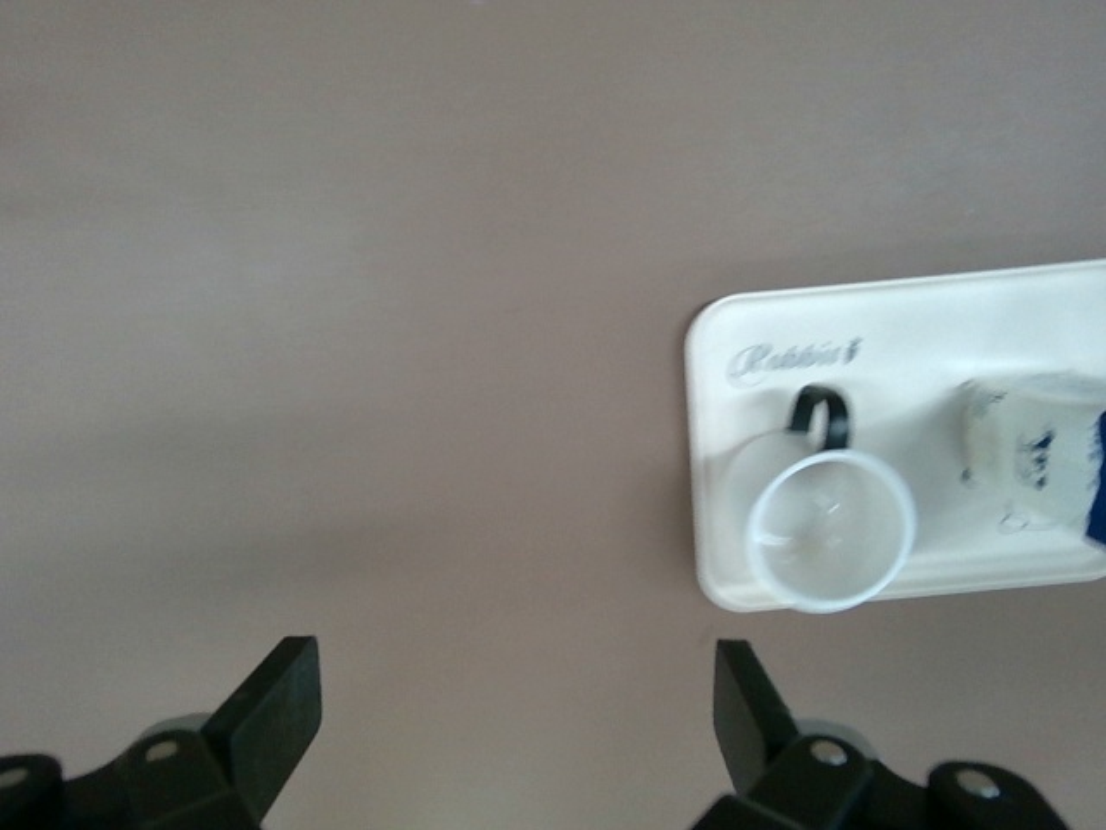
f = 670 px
Output the position of the cup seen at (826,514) relative to the camera: x, y, z in centimetres, axes x right, y down, z forward.

(18.8, 6.4, 46.7)

quick one: x, y, z of the black handle from the camera in centimetres? axes x right, y down, z forward.

(16.2, -1.6, 42.5)

